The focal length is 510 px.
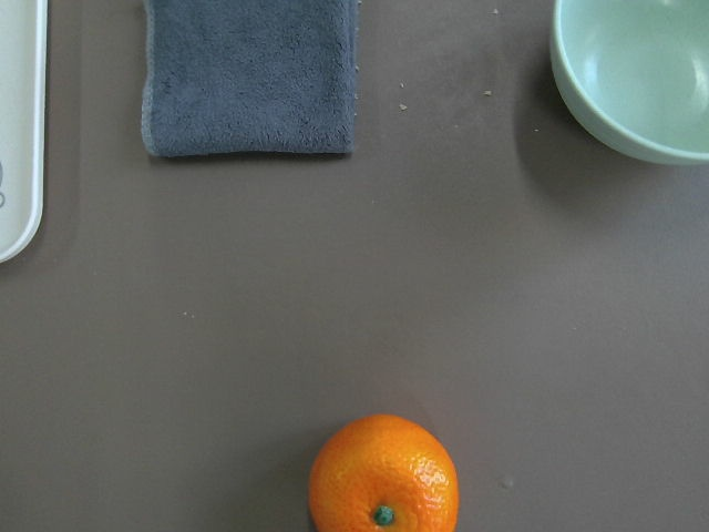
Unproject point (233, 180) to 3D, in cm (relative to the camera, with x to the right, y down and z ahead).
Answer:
(-7.3, -5.0, 30.6)

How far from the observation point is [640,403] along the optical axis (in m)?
0.277

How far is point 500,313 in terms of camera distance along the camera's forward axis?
0.287 m

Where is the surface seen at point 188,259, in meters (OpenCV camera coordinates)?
(-0.098, -0.003, 0.302)

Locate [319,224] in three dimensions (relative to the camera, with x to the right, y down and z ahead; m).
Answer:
(-0.021, -0.023, 0.299)

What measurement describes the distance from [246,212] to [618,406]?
0.235 metres

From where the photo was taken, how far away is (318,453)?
28.5 centimetres

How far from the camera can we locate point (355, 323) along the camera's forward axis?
0.292 metres

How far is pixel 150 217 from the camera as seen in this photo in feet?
1.005

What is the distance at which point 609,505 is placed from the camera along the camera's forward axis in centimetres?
27.2

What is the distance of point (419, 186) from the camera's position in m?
0.298

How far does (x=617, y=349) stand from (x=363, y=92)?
20.5 centimetres

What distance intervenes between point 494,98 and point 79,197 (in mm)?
256

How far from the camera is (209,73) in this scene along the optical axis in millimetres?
303

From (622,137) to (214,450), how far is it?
0.266 metres

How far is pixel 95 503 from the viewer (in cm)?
29.0

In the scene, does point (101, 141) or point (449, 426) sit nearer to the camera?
point (449, 426)

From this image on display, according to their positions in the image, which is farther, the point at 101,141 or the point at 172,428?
the point at 101,141

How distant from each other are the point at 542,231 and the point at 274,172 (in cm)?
15.9

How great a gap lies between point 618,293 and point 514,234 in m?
0.065
